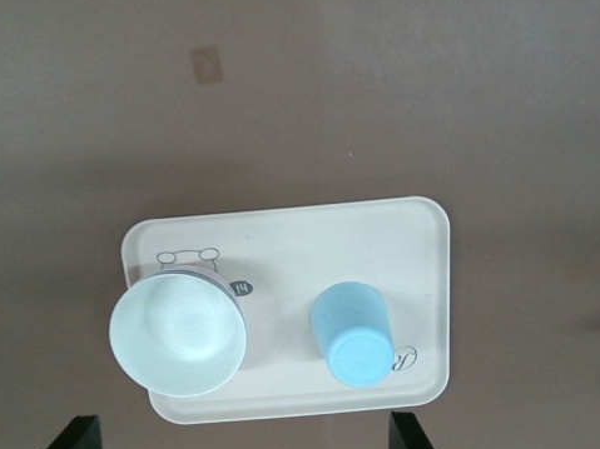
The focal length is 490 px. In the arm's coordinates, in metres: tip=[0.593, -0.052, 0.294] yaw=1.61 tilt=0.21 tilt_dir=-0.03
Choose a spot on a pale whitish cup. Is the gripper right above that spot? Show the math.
Pale whitish cup: at (178, 334)
Spot straight below the gripper: (271, 211)
Offset right in the image ≈ -0.092 m
Offset up in the image ≈ -0.115 m
Image right, in the arm's axes = (cos(yaw), sin(yaw)) = (cos(1.61), sin(1.61)) = (-0.039, 0.999)
Image up, in the arm's axes = (-sin(yaw), cos(yaw)) = (-0.999, -0.039)
Move = offset right * image right + offset up * image up = -0.092 * (-0.039, 0.999) + (-0.115) * (-0.999, -0.039) = (0.118, -0.087) m
Target = tip + move = (0.593, -0.052) + (0.118, -0.087) = (0.711, -0.139) m
Length of the move = sqrt(0.118^2 + (-0.087)^2) = 0.147 m
Lined up (within 0.02 m)? 0.147 >= 0.02, so no
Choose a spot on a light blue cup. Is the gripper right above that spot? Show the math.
Light blue cup: at (351, 334)
Spot straight below the gripper: (271, 211)
Offset right in the image ≈ 0.066 m
Offset up in the image ≈ -0.084 m
Image right, in the arm's axes = (cos(yaw), sin(yaw)) = (cos(1.61), sin(1.61)) = (-0.039, 0.999)
Image up, in the arm's axes = (-sin(yaw), cos(yaw)) = (-0.999, -0.039)
Move = offset right * image right + offset up * image up = 0.066 * (-0.039, 0.999) + (-0.084) * (-0.999, -0.039) = (0.081, 0.069) m
Target = tip + move = (0.593, -0.052) + (0.081, 0.069) = (0.674, 0.017) m
Length of the move = sqrt(0.081^2 + 0.069^2) = 0.106 m
Lined up (within 0.02 m)? 0.106 >= 0.02, so no
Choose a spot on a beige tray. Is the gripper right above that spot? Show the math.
Beige tray: at (287, 234)
Spot straight below the gripper: (271, 211)
Offset right in the image ≈ 0.015 m
Offset up in the image ≈ -0.022 m
Image right, in the arm's axes = (cos(yaw), sin(yaw)) = (cos(1.61), sin(1.61)) = (-0.039, 0.999)
Image up, in the arm's axes = (-sin(yaw), cos(yaw)) = (-0.999, -0.039)
Move = offset right * image right + offset up * image up = 0.015 * (-0.039, 0.999) + (-0.022) * (-0.999, -0.039) = (0.021, 0.016) m
Target = tip + move = (0.593, -0.052) + (0.021, 0.016) = (0.614, -0.036) m
Length of the move = sqrt(0.021^2 + 0.016^2) = 0.026 m
Lined up (within 0.02 m)? 0.026 >= 0.02, so no
